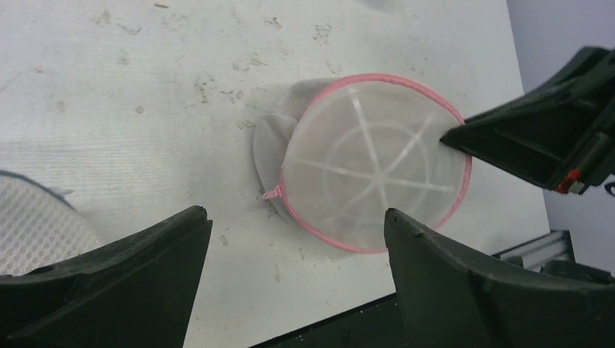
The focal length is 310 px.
Question: Which is at a greater distance from the camera, the bag at pixel (373, 163) or pixel (270, 193)?
Answer: Pixel (270, 193).

Question: Is pixel (580, 204) in excess of 30 centimeters from the lens? Write 1 for yes and 0 for no.
Answer: 1

Question: Let me know the depth of pixel (491, 70).
Answer: 60.9 centimeters.

